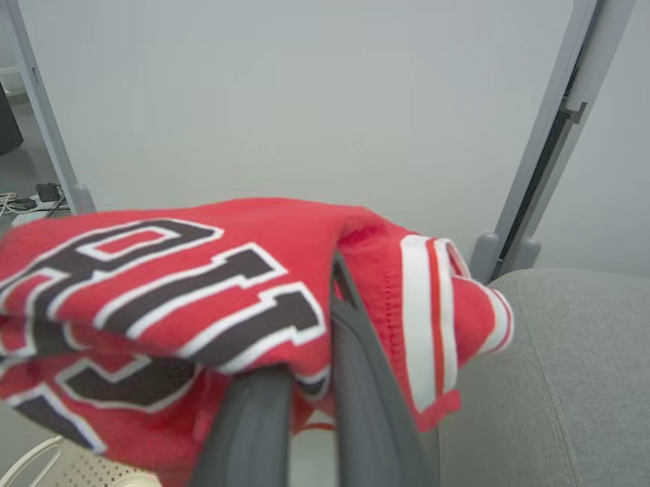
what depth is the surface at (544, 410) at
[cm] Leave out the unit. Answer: 27.0
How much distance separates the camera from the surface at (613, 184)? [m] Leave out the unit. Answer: 0.573
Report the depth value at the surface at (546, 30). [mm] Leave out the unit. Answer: 471
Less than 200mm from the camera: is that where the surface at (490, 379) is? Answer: No
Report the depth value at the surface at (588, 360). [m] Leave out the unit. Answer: 0.289
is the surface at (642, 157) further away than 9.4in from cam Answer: Yes
